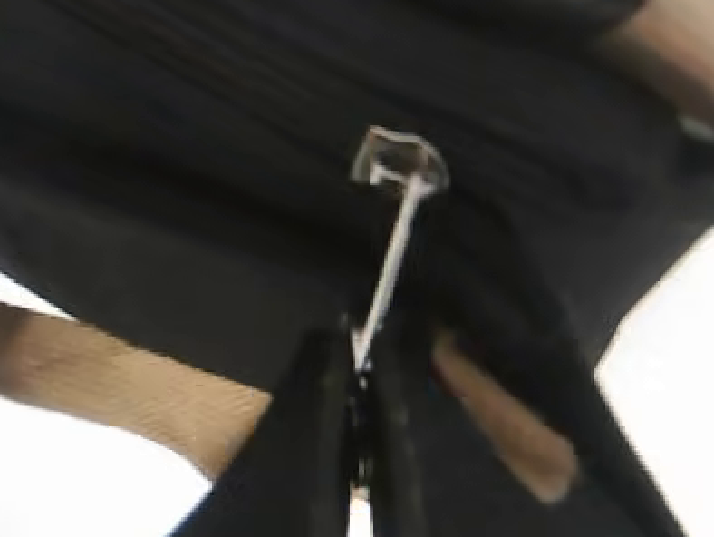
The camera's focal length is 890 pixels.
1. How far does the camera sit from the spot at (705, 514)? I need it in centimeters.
About 30.1 centimeters.
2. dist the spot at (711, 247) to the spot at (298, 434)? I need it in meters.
About 0.226 meters.
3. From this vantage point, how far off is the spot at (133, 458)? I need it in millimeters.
About 317 millimeters.
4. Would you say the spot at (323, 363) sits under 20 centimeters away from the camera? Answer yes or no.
Yes.
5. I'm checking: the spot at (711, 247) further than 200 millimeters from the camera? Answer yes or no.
Yes.
